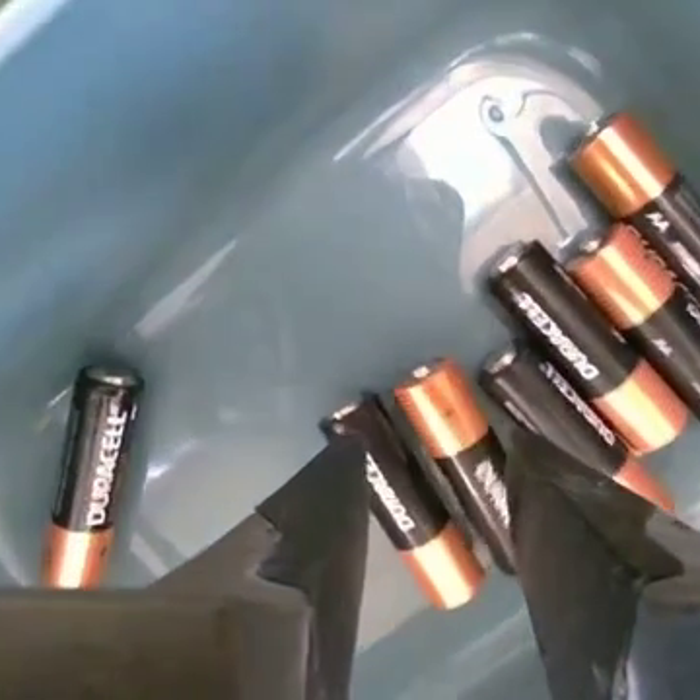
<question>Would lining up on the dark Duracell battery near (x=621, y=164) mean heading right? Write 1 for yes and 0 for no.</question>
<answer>1</answer>
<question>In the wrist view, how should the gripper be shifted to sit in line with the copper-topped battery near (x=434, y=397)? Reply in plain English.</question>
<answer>You'd go 1 millimeter right and 6 millimeters up.</answer>
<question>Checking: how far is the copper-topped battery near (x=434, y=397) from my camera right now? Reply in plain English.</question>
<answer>Depth: 122 millimeters.</answer>
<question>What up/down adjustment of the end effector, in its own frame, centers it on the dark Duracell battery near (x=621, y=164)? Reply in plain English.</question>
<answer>The gripper should go 49 millimeters up.</answer>
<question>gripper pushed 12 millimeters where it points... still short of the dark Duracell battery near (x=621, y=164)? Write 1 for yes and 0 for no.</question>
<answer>1</answer>
